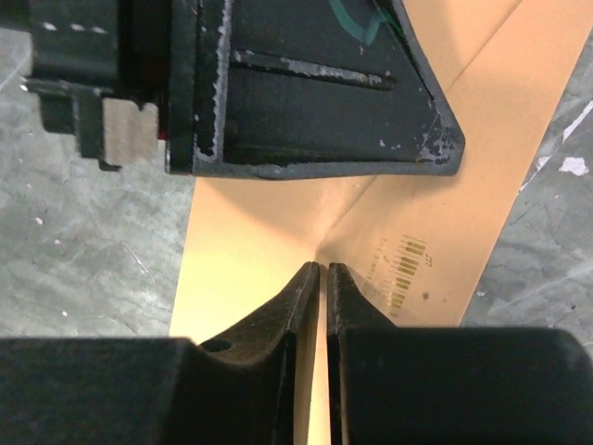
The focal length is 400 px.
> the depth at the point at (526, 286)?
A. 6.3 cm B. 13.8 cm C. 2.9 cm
B.
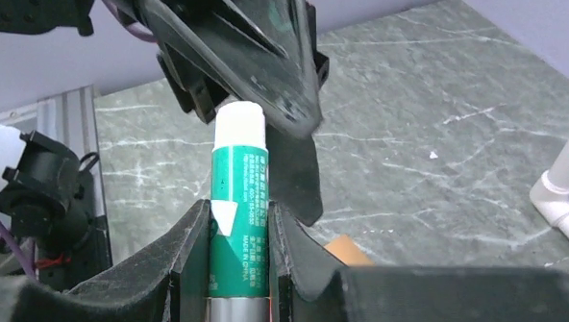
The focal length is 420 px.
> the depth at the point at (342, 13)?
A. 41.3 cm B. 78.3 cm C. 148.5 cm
B.
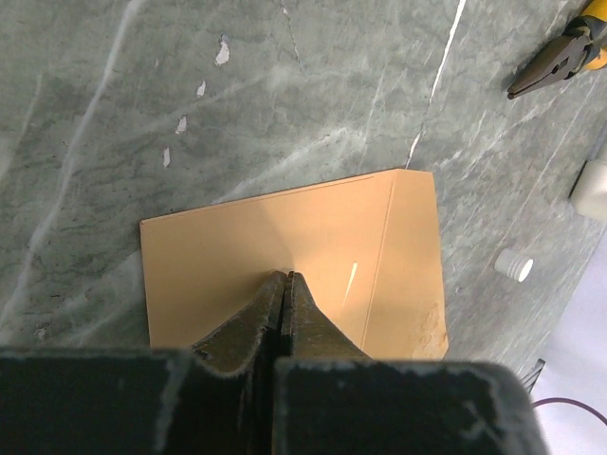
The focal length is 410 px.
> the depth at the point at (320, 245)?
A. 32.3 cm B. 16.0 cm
B.
